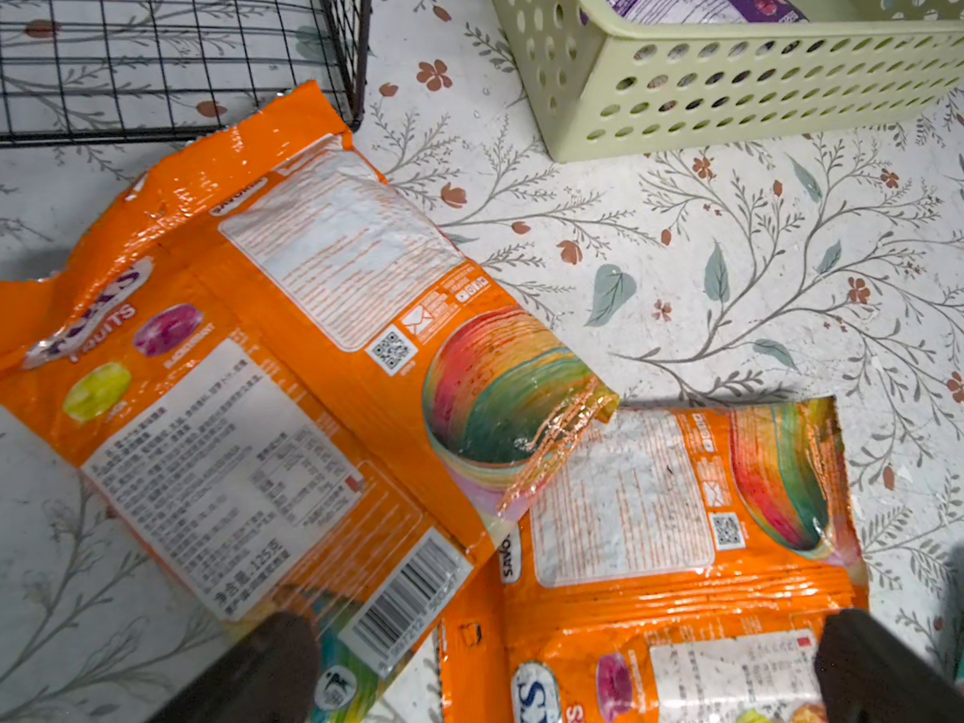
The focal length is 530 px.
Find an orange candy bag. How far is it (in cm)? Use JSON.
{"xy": [308, 399], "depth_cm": 16.1}
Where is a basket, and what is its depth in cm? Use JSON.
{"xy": [631, 89], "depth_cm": 21.3}
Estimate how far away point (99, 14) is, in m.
0.206
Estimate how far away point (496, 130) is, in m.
0.248
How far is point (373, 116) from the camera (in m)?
0.230
